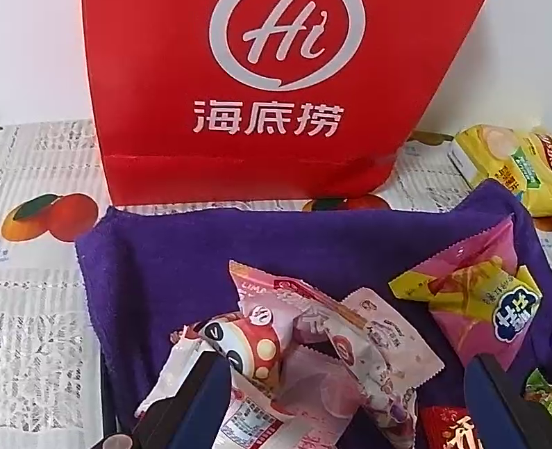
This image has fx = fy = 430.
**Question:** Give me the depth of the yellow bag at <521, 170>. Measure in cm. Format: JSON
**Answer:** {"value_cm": 34.6}

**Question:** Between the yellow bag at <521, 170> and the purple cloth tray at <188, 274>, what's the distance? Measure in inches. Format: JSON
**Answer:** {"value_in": 12.0}

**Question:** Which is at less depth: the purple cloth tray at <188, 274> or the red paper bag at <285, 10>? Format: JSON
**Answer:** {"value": "red paper bag"}

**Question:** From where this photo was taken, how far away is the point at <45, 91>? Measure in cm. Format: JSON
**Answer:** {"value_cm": 34.2}

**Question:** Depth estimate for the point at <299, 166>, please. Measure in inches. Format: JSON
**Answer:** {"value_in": 12.2}

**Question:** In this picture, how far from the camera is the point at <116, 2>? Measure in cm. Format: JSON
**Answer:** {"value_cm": 18.7}

